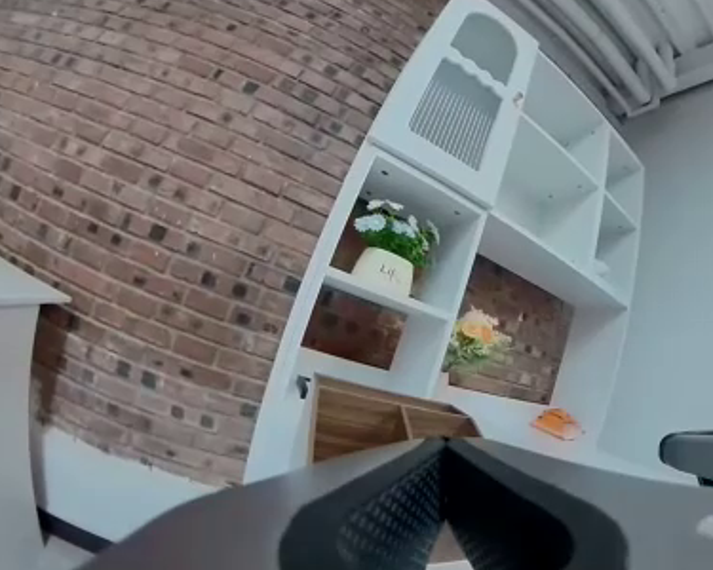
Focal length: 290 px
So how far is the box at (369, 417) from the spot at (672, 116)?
roughly 216.3 cm
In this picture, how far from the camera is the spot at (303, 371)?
roughly 68.2 cm
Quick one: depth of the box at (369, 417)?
roughly 29.7 cm
